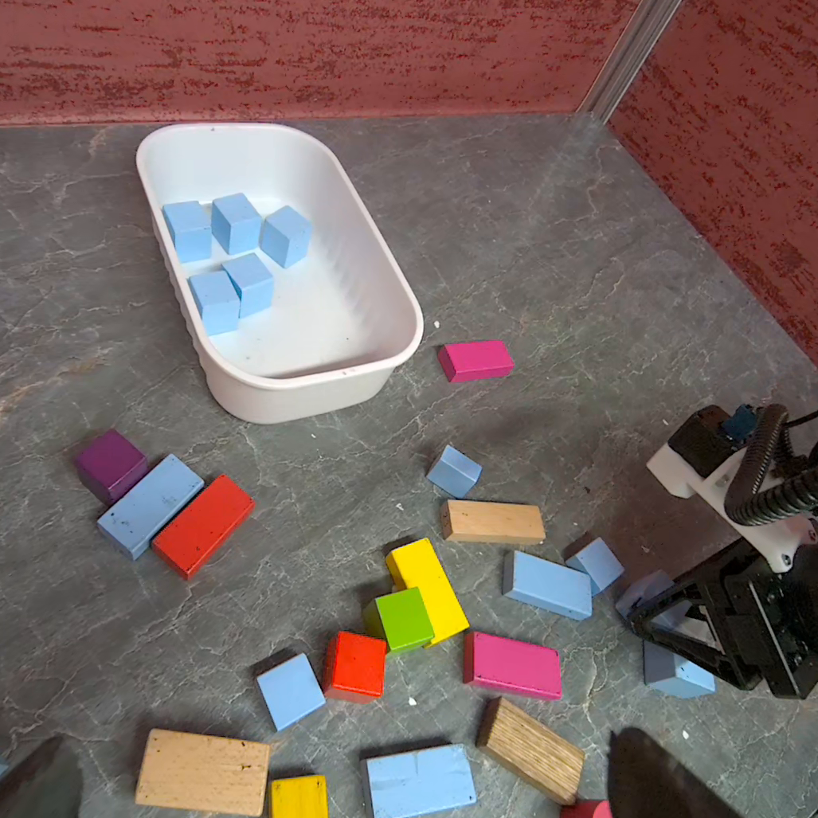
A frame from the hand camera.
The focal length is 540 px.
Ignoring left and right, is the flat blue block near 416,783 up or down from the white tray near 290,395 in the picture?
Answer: down
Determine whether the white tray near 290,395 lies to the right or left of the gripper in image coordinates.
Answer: left
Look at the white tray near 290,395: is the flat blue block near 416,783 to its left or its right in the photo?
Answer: right
